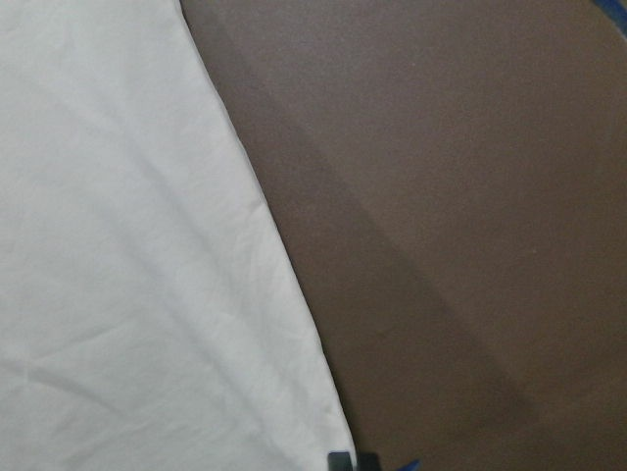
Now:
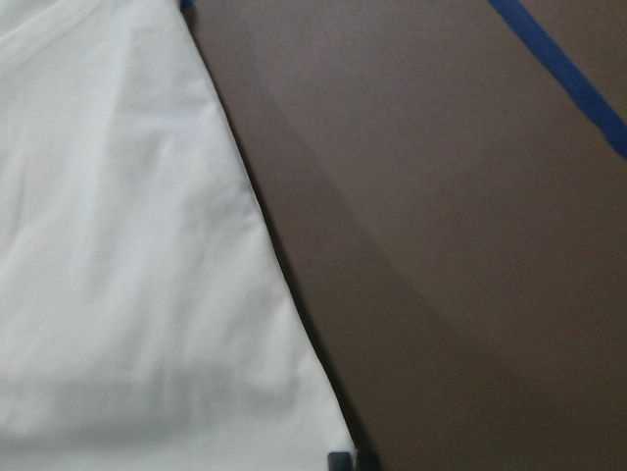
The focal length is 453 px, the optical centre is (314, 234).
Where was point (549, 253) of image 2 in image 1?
out of view
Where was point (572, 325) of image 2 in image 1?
[466, 39]
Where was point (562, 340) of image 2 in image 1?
[457, 51]
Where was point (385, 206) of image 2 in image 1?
out of view
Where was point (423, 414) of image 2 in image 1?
[333, 117]
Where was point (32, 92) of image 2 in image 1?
out of view
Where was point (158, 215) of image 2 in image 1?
out of view
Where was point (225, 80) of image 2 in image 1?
out of view
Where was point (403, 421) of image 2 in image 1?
[315, 123]
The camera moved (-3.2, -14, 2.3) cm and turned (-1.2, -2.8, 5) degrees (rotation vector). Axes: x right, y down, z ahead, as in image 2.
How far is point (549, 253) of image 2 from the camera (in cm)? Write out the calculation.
In image 1: out of view, so can't triangulate
Depth by eye ~ 19.0 cm
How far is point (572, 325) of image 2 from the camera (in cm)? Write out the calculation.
In image 1: (466, 39)
Lens distortion: small
Without the rotation = (466, 39) rotated by (1.2, 2.8, -5) degrees = (474, 10)
Shift in y = 10 - 325 = -315 px
Pixels from centre = 10 - 234 = -224 px
Depth = (focal length * move down - pixels from centre * move ahead) / shift = (453 * (-14) - (-224) * 2.3) / (-315) = (-6342 - (-515.2)) / (-315) = -5826.8 / (-315) = 18.5 cm
